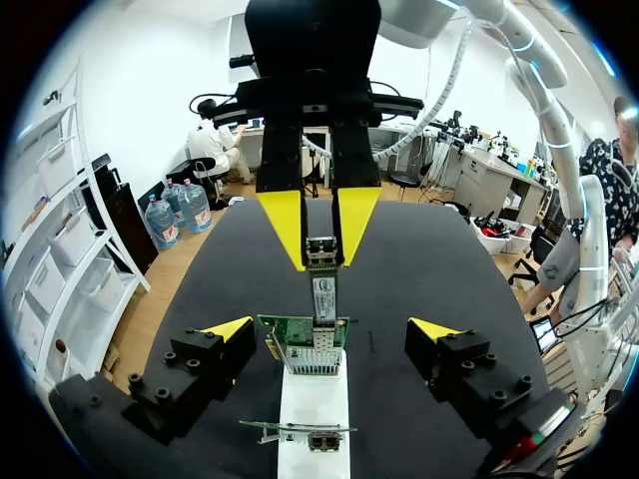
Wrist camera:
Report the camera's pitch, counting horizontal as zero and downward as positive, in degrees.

39

